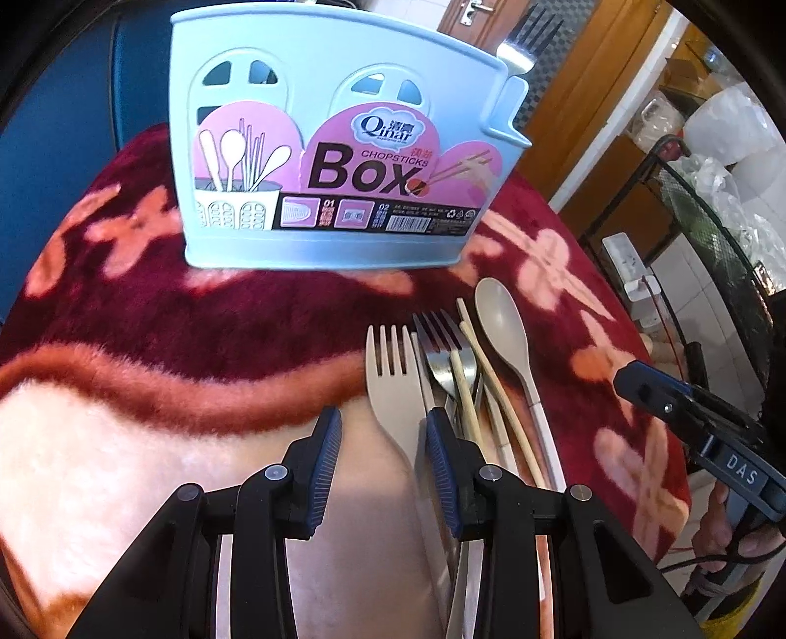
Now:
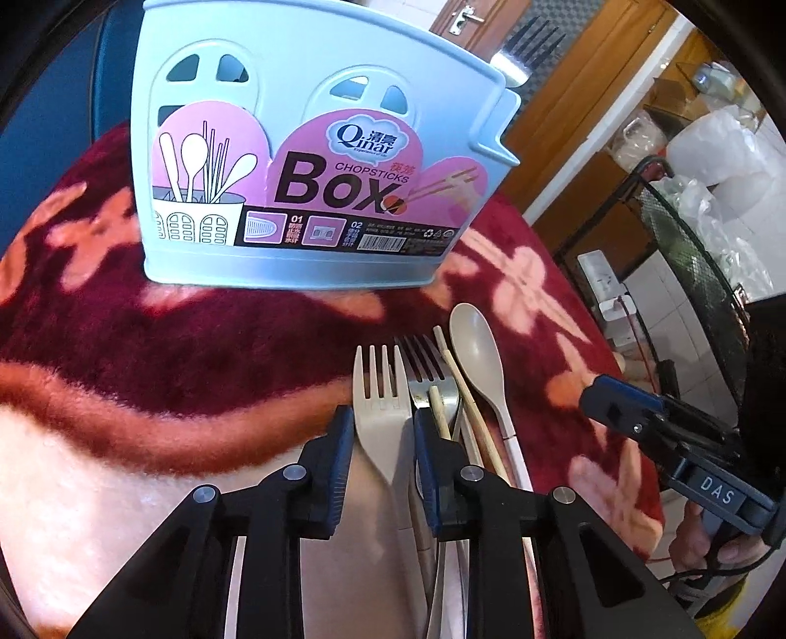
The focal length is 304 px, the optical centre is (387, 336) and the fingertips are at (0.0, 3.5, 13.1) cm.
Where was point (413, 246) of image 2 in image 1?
[438, 226]
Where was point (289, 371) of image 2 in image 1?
[326, 340]
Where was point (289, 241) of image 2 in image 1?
[323, 224]
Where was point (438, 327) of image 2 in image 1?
[461, 299]
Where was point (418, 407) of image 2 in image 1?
[438, 380]
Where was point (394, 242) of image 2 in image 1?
[419, 222]
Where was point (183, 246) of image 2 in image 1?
[224, 233]
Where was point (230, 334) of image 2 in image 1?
[270, 309]
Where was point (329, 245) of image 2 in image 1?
[360, 226]
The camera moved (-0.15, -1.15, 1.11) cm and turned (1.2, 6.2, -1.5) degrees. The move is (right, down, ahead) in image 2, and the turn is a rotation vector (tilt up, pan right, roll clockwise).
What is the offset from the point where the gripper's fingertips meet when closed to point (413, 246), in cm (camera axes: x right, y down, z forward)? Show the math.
Match in image 1: (438, 226)
Lens distortion: too large to triangulate
Depth ≈ 16.7 cm
Right of the camera ≈ 1.5 cm
Down from the camera ≈ -5.1 cm
From the fingertips = (right, down, depth) - fingertips = (1.5, -5.1, 16.7) - (0.0, 3.5, 13.1) = (1.5, -8.6, 3.6) cm
Between the fingers? no
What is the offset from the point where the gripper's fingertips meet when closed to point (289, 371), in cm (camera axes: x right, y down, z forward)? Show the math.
Match in image 1: (326, 340)
Lens distortion: small
Without the rotation = (326, 340) rotated by (-1.2, -6.2, 1.5) degrees = (291, 344)
Shift in y = 344 - 371 = -27 px
Pixels from centre = 344 - 336 = 8 px
Depth = (focal length × move down - pixels from centre × move ahead) / shift = (304 × (-1.15) - 8 × 1.11) / (-27) = (-349.6 - 8.88) / (-27) = -358.48 / (-27) = 13.3 cm
Right of the camera ≈ -4.5 cm
Down from the camera ≈ 1.6 cm
From the fingertips = (right, down, depth) - fingertips = (-4.5, 1.6, 13.3) - (0.0, 3.5, 13.1) = (-4.5, -1.9, 0.2) cm
Between the fingers? maybe
